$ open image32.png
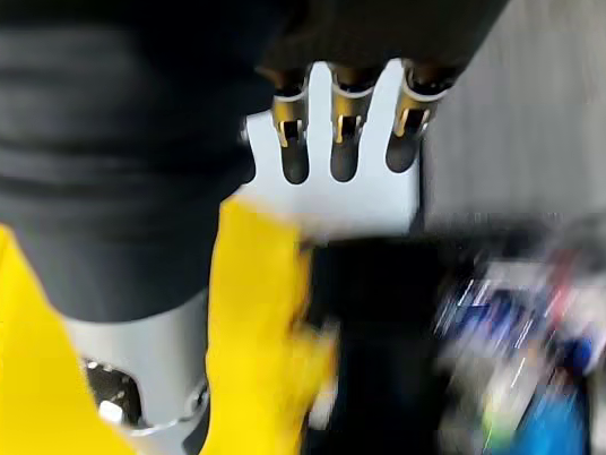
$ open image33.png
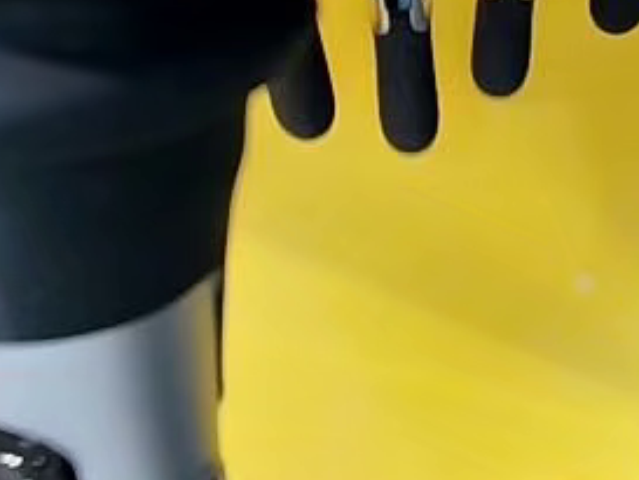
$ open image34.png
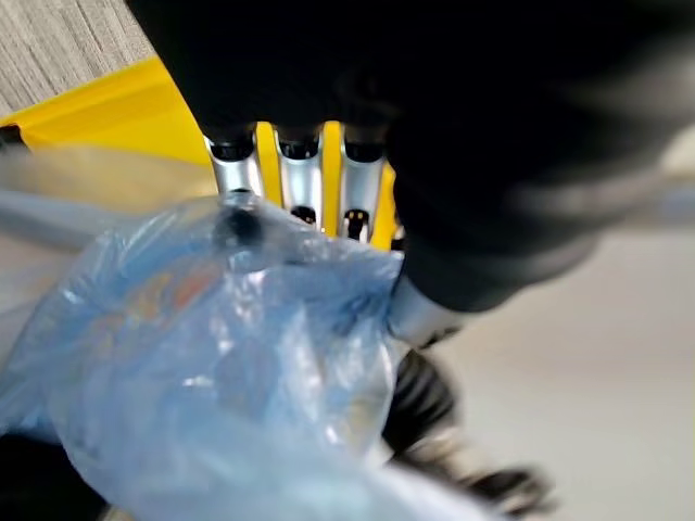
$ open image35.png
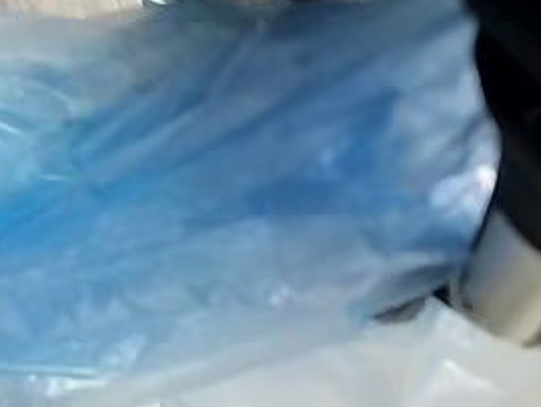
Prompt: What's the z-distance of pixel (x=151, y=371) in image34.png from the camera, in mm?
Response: 97

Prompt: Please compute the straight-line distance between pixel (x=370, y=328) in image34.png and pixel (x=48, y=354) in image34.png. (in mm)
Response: 116

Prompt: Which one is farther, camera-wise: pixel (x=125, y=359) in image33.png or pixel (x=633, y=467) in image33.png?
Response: pixel (x=633, y=467) in image33.png

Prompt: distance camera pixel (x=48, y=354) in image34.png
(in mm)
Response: 119

